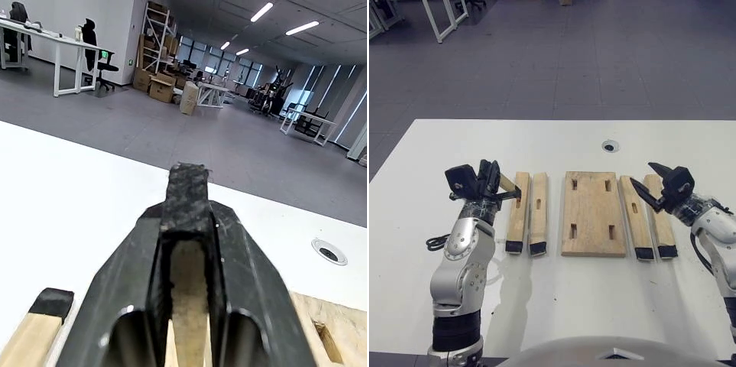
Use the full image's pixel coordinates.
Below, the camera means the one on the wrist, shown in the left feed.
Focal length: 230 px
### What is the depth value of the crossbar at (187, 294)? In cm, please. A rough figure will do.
Estimated at 7 cm.

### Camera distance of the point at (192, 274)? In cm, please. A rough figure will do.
Maybe 6 cm.

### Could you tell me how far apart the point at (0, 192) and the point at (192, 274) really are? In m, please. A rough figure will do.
About 0.31 m.

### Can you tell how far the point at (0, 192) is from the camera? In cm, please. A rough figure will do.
29 cm or so.

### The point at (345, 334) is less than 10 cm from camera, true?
no

